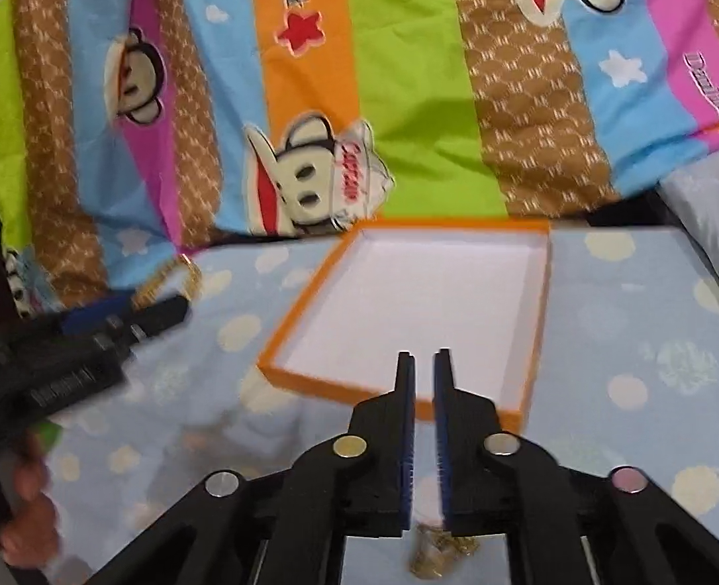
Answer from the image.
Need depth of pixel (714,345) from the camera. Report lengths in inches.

8.8

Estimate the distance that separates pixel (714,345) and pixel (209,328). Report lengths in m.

0.475

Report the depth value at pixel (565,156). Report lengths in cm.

39.1

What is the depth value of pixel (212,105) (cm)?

55.8

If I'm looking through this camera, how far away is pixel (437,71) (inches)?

17.7

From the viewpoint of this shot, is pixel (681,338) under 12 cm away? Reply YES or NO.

NO.

